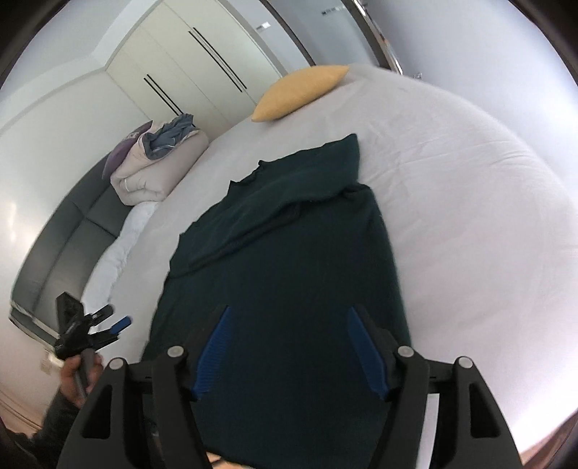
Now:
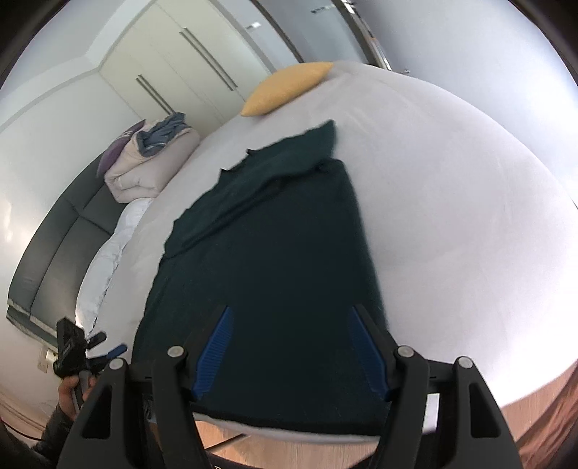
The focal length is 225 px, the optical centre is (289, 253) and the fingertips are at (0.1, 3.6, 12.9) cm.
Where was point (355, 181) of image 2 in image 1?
[386, 214]
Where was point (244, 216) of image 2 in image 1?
[257, 243]
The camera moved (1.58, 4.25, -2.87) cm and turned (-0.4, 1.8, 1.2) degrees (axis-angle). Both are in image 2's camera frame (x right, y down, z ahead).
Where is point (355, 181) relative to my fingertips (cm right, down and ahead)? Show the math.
In image 1: (386, 214)
Lens distortion: too large to triangulate
Estimated depth ≈ 25.4 cm
Right of the camera ≈ 8.0 cm
Down from the camera ≈ -8.8 cm
From the fingertips = (right, down, depth) − fingertips = (8.0, -8.8, 25.4) − (0.1, 3.6, 12.9) = (7.9, -12.4, 12.5) cm
Between the fingers? no
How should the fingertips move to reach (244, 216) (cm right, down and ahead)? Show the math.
In image 1: (257, 243)
Lens distortion: small
Corrected for the turn = (257, 243) rotated by (0.4, -1.8, -1.2) degrees = (250, 242)
Parallax in y = 242 − 216 = 26 px
Pixels from centre = 242 − 253 = -11 px
Depth = (focal length × move down − pixels from centre × move ahead) ÷ parallax = (225 × 4.25 − (-11) × (-2.87)) ÷ 26 = (956.25 − 31.57) ÷ 26 = 924.68 ÷ 26 = 35.6 cm
Right of the camera ≈ -7.3 cm
Down from the camera ≈ -6.1 cm
From the fingertips = (right, down, depth) − fingertips = (-7.3, -6.1, 35.6) − (0.1, 3.6, 12.9) = (-7.4, -9.7, 22.7) cm
Between the fingers? no
